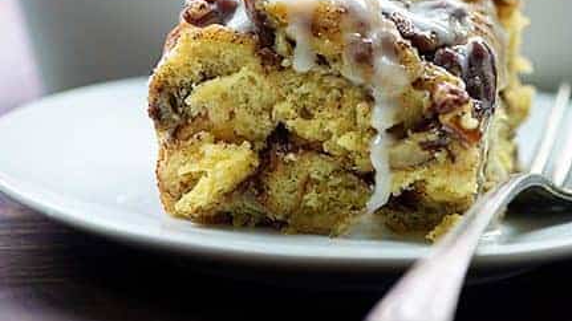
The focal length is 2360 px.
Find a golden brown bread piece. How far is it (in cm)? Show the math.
Location: (340, 89)
Edges: (157, 129), (518, 52)
Apparent span = sqrt((518 - 157)**2 + (129 - 52)**2) = 369 px
Real span ~ 8.1 cm
Distance from the camera = focal length * real span / apparent span = 2360 * 8.1 / 369 = 51.8 cm
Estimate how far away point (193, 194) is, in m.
0.513
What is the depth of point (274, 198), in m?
0.517
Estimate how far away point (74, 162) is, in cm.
55.1
